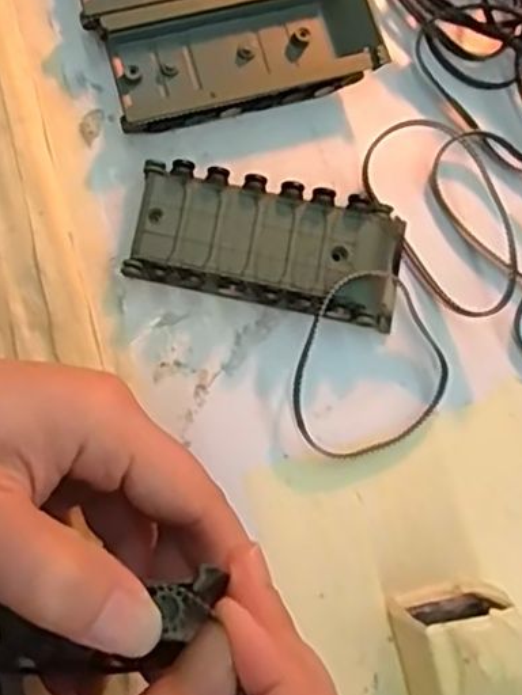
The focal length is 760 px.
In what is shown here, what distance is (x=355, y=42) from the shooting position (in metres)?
0.282

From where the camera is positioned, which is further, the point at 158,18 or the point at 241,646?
the point at 158,18

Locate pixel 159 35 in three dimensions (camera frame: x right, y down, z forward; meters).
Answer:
(-0.037, -0.117, 0.273)

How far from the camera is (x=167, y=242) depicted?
0.264m

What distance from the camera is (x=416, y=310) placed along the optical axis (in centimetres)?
29.0

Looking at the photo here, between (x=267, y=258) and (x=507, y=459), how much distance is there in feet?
0.367

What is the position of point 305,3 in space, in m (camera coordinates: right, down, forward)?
(0.017, -0.131, 0.284)

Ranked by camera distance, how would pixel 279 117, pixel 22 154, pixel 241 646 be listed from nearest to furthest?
pixel 241 646, pixel 22 154, pixel 279 117

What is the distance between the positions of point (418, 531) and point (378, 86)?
6.39 inches

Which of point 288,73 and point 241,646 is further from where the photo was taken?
point 288,73

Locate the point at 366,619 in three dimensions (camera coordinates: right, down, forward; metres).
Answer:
(0.033, 0.090, 0.278)

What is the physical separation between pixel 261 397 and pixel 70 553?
0.394 ft

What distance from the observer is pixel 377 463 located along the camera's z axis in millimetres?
285

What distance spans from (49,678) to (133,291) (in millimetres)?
125

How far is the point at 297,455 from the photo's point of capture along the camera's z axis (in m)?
0.279

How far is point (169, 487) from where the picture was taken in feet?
0.680

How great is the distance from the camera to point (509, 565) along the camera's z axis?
28.9 centimetres

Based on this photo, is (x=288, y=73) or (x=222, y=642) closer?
(x=222, y=642)

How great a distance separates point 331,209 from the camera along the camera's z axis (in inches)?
10.81

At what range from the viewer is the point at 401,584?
0.281m

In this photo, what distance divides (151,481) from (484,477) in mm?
138

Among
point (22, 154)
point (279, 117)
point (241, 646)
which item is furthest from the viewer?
point (279, 117)

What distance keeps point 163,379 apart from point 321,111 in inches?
4.67
